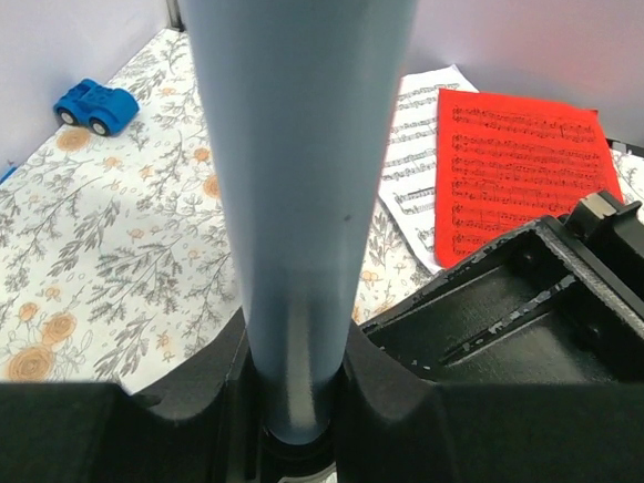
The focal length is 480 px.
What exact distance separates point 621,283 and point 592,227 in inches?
0.71

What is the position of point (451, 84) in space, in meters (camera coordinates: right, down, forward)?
(0.176, -0.213, 0.656)

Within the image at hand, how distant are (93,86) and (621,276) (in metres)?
0.600

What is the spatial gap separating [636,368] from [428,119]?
514mm

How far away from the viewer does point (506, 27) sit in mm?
608

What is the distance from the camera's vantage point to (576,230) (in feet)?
0.497

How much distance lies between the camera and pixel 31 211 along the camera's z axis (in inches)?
19.96

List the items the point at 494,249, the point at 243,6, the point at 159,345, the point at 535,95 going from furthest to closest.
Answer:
the point at 535,95 → the point at 159,345 → the point at 494,249 → the point at 243,6

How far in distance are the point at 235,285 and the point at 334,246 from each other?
1.349 feet

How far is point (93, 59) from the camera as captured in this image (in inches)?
24.32

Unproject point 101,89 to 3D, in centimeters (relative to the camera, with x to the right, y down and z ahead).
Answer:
(-26.8, -18.5, 56.7)

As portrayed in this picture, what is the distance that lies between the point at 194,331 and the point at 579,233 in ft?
1.171

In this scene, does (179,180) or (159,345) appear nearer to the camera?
(159,345)

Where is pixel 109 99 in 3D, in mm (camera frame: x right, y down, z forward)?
(-259, -173, 567)

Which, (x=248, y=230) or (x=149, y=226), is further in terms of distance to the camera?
(x=149, y=226)

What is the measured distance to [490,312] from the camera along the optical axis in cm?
15.5

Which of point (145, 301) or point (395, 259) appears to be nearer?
point (145, 301)

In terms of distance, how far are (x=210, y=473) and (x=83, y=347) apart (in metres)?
0.415

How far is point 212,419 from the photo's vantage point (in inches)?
2.62

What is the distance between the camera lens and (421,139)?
592 mm

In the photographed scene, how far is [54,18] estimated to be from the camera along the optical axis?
1.771ft

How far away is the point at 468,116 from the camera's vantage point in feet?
2.021

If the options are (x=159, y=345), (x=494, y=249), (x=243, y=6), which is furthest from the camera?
(x=159, y=345)
